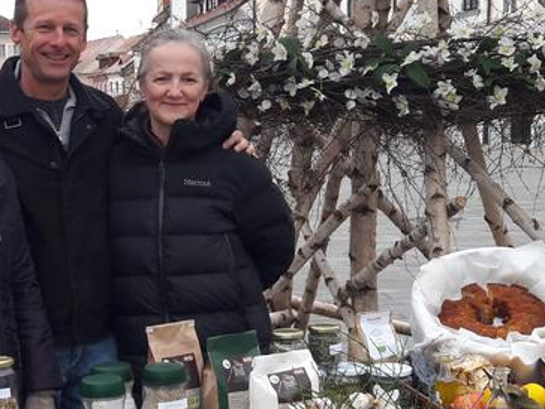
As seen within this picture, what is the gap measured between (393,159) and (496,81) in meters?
0.69

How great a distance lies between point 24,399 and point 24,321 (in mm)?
226

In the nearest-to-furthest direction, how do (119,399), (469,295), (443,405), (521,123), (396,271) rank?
(119,399), (443,405), (469,295), (521,123), (396,271)

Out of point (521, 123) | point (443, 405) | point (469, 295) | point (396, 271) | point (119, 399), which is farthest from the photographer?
point (396, 271)

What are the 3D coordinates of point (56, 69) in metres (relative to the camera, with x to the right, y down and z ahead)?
(-0.61, -0.38, 2.63)

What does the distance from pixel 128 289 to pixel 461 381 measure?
953 mm

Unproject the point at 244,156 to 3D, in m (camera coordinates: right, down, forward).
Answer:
(-0.08, -0.14, 2.81)

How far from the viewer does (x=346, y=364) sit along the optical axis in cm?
260

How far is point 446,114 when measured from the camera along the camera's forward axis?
3404 mm

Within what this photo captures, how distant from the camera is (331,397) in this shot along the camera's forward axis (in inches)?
88.9

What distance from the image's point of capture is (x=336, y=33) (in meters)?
3.45

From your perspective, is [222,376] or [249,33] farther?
[249,33]

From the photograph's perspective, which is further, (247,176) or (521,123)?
(521,123)

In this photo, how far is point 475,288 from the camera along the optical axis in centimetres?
307

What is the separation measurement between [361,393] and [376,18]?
2.35m

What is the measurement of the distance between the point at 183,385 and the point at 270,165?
223 centimetres

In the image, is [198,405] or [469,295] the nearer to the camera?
[198,405]

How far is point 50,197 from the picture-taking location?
263 cm

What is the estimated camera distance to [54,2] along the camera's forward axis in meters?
2.59

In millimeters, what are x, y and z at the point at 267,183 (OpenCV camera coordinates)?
(-17, -63, 2839)

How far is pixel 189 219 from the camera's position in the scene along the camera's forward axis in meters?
2.67

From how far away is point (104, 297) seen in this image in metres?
2.74

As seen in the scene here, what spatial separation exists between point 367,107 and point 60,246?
1.26 metres
